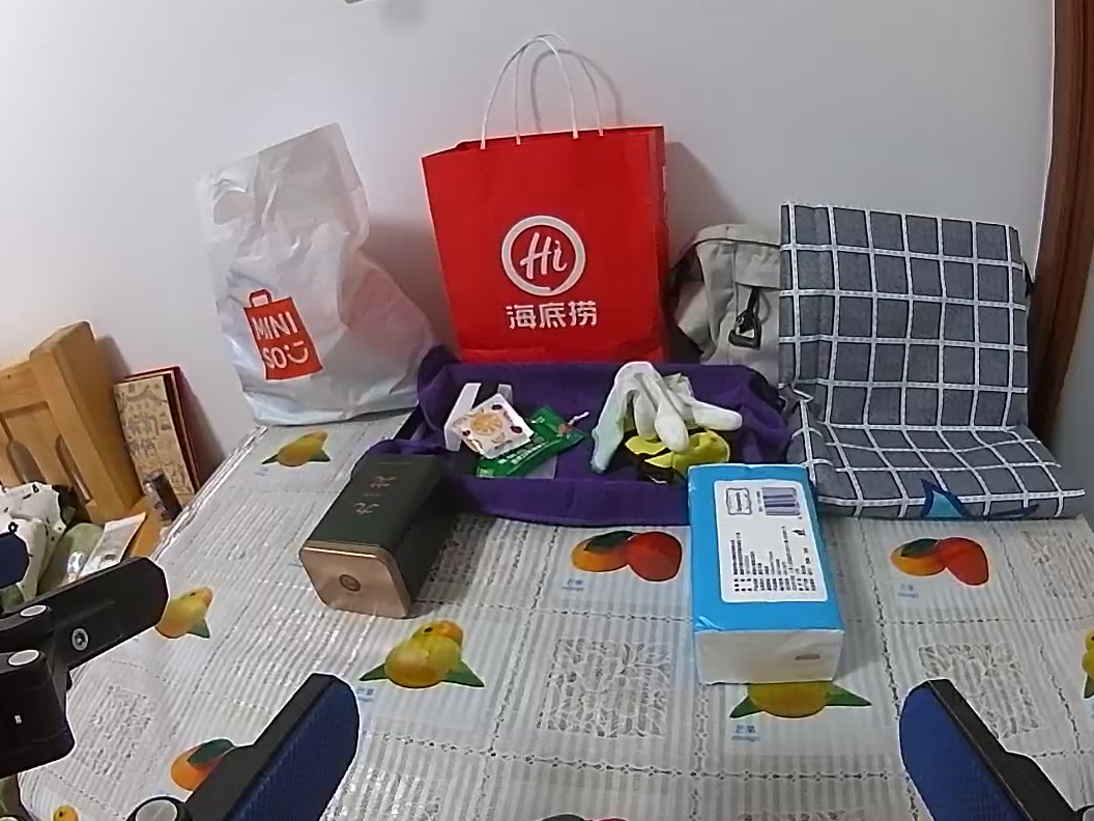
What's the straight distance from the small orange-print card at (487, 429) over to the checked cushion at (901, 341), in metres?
0.398 m
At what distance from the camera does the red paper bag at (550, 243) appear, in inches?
23.3 in
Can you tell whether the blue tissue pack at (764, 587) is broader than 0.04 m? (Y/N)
Y
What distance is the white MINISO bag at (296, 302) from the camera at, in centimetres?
55.1 cm
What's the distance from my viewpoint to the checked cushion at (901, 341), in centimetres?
55.8 cm
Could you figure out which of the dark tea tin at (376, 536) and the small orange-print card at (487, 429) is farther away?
The small orange-print card
